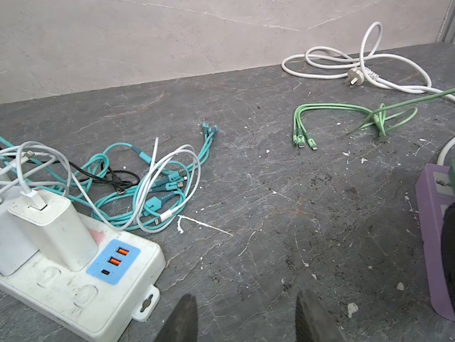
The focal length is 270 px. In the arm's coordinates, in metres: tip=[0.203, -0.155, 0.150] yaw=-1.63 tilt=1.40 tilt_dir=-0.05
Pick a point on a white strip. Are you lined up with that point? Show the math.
White strip: pixel (59, 294)
Spot straight below the gripper: below the image
Offset right in the image: about -0.148 m
Offset up in the image: about 0.068 m
Image right, in the arm's axes = (cos(yaw), sin(yaw)) = (cos(-1.63), sin(-1.63)) = (-0.059, -0.998)
Image up, in the arm's axes = (-sin(yaw), cos(yaw)) = (0.998, -0.059)
Move = offset right * image right + offset up * image up = -0.148 * (-0.059, -0.998) + 0.068 * (0.998, -0.059) = (0.077, 0.144) m
Target = tip + move = (0.203, -0.155) + (0.077, 0.144) = (0.280, -0.011) m
Distance to move = sqrt(0.077^2 + 0.144^2) = 0.163 m
Lined up (within 0.02 m)? 0.163 >= 0.02, so no
